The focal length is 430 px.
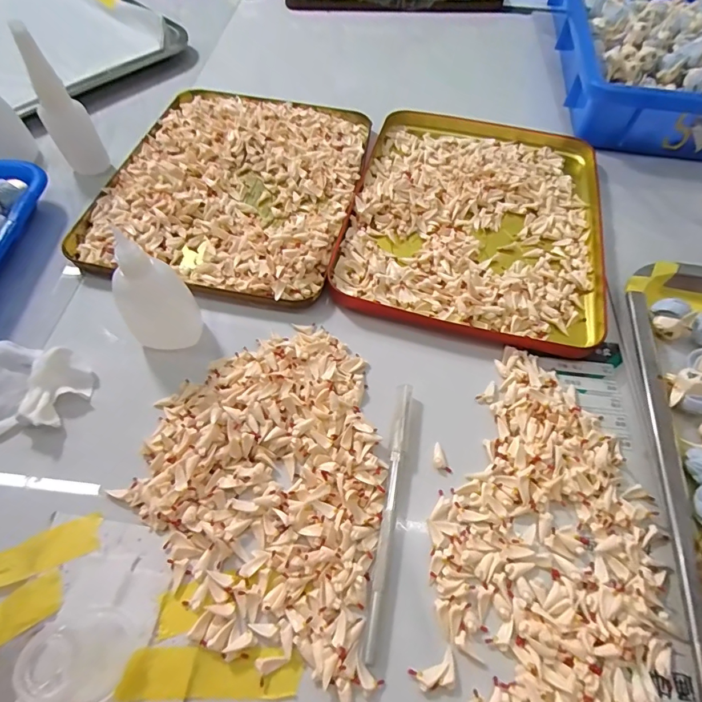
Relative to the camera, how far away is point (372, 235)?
349 millimetres

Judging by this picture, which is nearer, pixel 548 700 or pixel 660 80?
pixel 548 700

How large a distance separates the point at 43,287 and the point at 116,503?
0.601ft

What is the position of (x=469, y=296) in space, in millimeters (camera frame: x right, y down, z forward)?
(85, -39, 307)

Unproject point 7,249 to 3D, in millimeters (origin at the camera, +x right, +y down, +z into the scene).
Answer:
(-250, -74, 312)

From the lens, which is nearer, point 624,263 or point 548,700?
point 548,700

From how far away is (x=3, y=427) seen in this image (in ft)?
0.849

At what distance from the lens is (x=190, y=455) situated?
0.794ft

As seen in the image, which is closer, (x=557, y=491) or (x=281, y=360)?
(x=557, y=491)

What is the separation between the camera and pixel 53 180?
0.362 meters

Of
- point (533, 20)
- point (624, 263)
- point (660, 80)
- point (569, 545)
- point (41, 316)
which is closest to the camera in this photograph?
point (569, 545)

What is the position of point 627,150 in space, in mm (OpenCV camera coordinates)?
(268, -194, 416)

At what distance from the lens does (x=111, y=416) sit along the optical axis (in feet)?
0.899

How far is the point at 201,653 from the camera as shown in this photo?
0.670ft

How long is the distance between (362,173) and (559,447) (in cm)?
27.3

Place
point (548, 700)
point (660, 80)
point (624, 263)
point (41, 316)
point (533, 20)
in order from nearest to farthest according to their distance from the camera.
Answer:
point (548, 700) → point (41, 316) → point (624, 263) → point (660, 80) → point (533, 20)

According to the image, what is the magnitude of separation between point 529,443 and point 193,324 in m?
0.229

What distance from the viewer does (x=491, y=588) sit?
0.222 meters

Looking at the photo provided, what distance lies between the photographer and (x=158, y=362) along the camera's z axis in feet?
0.965

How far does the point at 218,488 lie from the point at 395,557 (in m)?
0.104

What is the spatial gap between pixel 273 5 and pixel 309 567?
0.687 meters

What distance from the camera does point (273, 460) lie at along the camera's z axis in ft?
0.831

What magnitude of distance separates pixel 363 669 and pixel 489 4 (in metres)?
0.757
